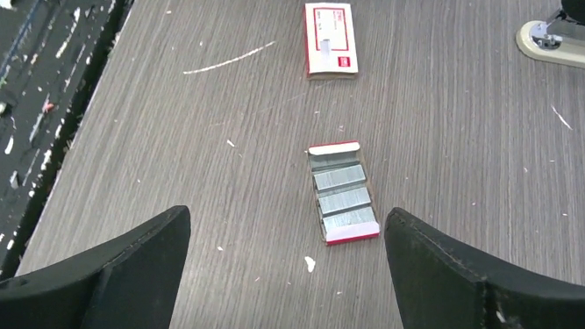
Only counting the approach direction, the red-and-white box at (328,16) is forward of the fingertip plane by 22 centimetres.
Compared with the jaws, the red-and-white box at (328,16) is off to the right.
